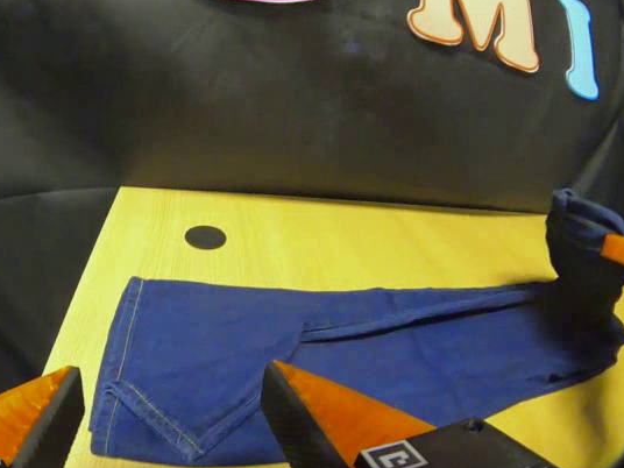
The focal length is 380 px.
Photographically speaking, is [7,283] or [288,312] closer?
[288,312]

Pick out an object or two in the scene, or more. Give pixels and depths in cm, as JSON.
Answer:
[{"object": "yellow desk", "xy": [311, 252], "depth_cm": 50.1}, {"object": "cuffs", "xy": [143, 375], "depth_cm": 26.4}, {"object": "jeans", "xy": [357, 351], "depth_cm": 34.4}]

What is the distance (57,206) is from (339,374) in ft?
1.610

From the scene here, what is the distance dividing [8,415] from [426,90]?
0.637 meters

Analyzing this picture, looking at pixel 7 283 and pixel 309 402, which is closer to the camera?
pixel 309 402

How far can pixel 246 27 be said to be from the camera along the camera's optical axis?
40.9cm

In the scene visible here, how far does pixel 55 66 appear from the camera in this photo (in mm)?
349

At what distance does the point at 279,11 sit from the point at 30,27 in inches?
12.88

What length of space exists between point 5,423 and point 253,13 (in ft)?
1.666

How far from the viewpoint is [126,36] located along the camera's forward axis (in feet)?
1.193

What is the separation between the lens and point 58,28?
0.318m

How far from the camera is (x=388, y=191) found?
0.655 meters

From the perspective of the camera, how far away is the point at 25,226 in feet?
1.548

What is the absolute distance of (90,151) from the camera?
17.62 inches

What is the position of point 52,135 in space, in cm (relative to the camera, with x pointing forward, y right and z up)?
(40.7, -34.9, 16.0)

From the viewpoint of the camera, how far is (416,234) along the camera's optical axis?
0.603m

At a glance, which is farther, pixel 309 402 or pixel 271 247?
pixel 271 247

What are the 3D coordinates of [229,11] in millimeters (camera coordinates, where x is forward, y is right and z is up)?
(387, -76, 318)
